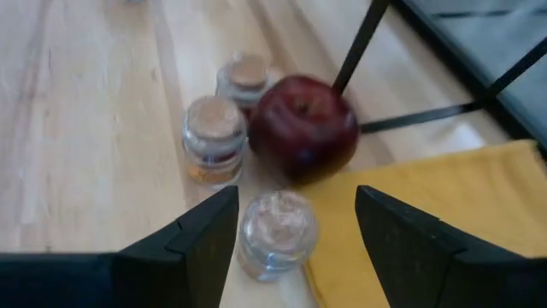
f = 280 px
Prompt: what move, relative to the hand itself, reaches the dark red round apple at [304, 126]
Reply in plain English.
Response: The fingertips need to go 0.3 in right, 0.6 in up and 2.0 in forward.

